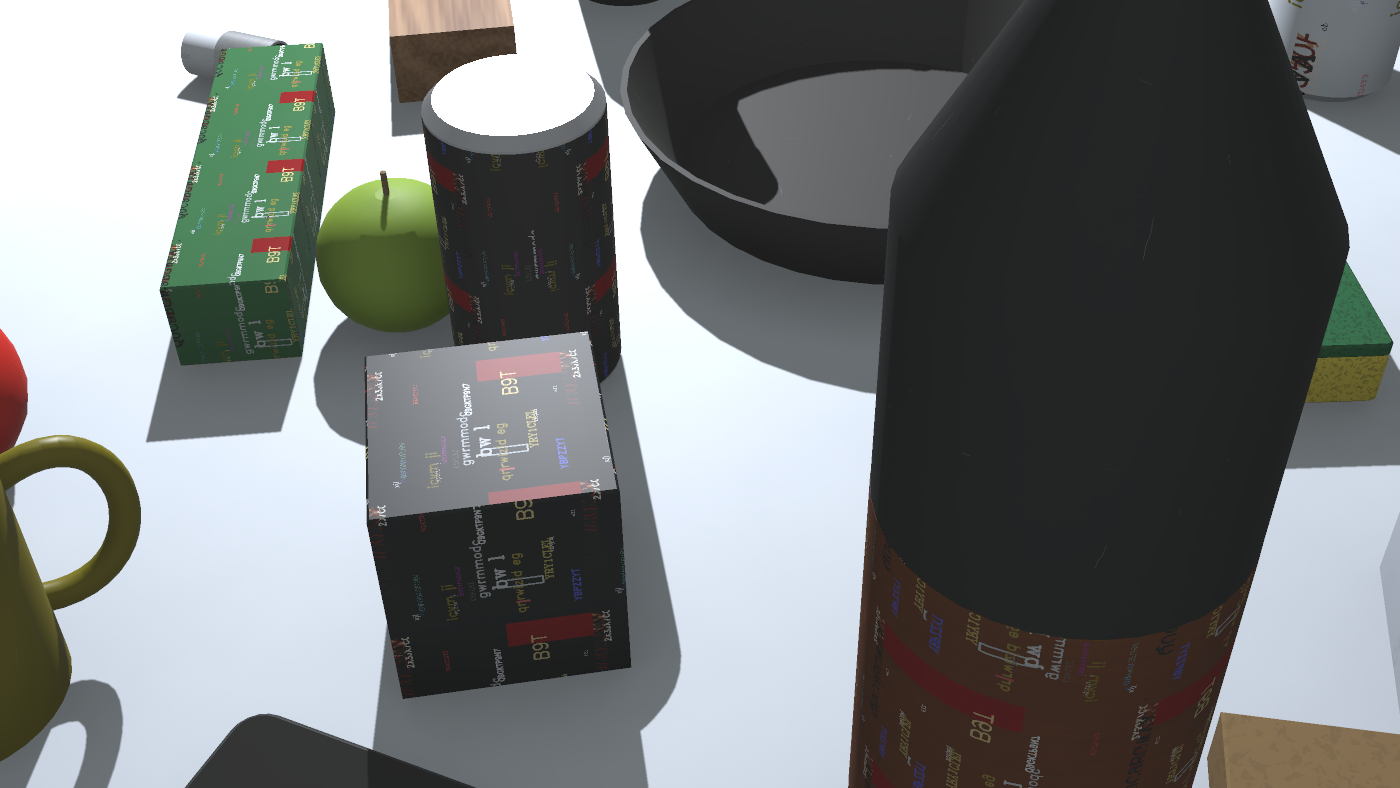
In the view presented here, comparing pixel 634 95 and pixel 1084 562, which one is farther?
pixel 634 95

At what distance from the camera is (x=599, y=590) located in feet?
1.66

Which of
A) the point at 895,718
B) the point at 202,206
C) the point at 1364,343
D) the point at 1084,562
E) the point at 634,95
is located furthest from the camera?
the point at 634,95

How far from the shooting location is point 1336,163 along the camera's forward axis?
2.493 ft

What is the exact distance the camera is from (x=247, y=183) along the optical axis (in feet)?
2.26

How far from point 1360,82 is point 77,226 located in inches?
24.01

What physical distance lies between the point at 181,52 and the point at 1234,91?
66.1cm

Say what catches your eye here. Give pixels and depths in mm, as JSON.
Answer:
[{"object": "box", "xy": [495, 514], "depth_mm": 478}]

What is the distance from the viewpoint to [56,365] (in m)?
0.66

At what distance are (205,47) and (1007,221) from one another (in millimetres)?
625

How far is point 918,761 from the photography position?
38.4 cm

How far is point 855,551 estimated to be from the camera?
1.876 feet

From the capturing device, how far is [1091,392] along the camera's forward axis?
0.966 feet

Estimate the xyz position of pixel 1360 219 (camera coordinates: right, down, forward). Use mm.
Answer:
(294, -78, 724)

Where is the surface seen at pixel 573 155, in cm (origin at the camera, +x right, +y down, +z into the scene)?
(-4.4, -8.3, 56.6)

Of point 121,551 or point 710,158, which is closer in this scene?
point 121,551

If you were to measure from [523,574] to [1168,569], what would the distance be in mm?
227

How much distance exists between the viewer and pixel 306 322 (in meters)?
0.68
